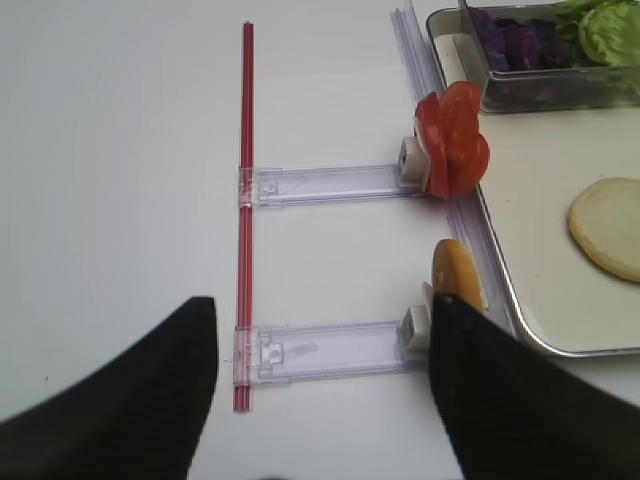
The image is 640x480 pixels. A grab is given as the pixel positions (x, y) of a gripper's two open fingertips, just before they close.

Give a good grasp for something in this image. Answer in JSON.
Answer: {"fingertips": [[405, 118], [492, 182]]}

